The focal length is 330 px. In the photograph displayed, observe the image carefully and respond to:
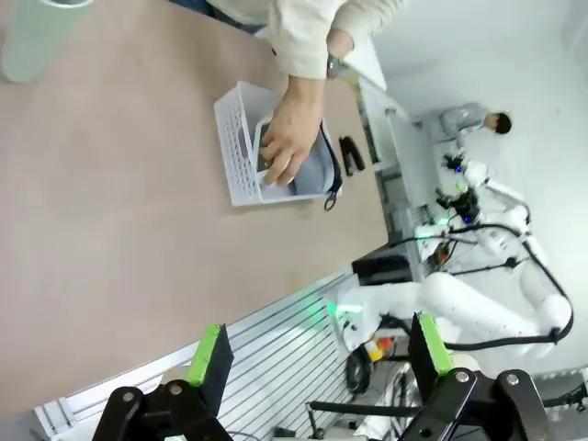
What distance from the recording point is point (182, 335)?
1.433ft

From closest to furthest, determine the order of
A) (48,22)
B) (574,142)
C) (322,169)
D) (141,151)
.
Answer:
(48,22)
(141,151)
(322,169)
(574,142)

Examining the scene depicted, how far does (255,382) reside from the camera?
2.356ft

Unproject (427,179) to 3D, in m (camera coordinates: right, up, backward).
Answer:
(1.005, 0.348, -2.364)

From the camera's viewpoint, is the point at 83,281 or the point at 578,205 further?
the point at 578,205

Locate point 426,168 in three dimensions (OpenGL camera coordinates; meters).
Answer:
(1.033, 0.446, -2.438)

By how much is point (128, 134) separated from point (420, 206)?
1.92m

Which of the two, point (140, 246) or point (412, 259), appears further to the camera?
point (412, 259)

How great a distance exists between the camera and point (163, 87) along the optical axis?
0.48 m

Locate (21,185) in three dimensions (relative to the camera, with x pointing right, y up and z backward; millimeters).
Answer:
(-310, 46, -286)

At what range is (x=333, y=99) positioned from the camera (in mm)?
1001

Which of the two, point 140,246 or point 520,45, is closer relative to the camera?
point 140,246

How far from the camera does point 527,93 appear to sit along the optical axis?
2.62 meters

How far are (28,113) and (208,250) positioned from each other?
333mm

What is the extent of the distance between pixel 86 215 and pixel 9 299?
0.14 meters

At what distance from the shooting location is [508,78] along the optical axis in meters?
2.70

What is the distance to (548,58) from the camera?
2.39 metres

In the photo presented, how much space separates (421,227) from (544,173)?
6.376 ft

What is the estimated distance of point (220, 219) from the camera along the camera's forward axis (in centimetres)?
54.0

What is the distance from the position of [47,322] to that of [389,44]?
140.73 inches

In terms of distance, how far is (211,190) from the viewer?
1.751 feet

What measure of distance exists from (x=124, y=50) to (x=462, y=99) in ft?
11.51

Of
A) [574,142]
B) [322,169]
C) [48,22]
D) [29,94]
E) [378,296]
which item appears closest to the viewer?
[48,22]
